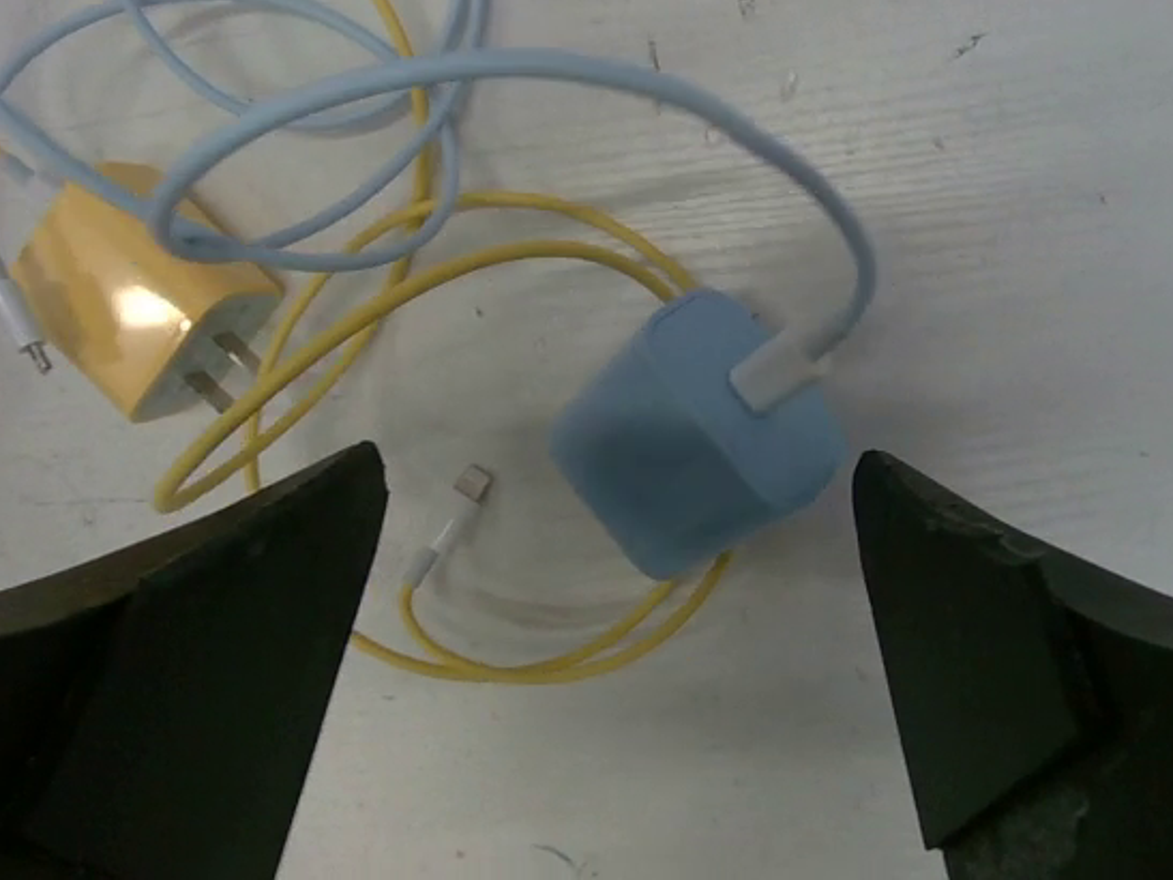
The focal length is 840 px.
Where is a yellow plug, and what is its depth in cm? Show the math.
Position in the image: (153, 323)
Edge pixels: (102, 389), (164, 250)
Size in pixels = √((164 - 102)² + (389 - 250)²) = 152 px
True size ≈ 3.4 cm
Distance = focal length × true size / size in pixels = 840 × 3.4 / 152 = 18.8 cm
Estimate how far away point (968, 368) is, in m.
0.173
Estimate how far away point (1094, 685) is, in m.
0.069
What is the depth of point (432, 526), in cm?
20.2
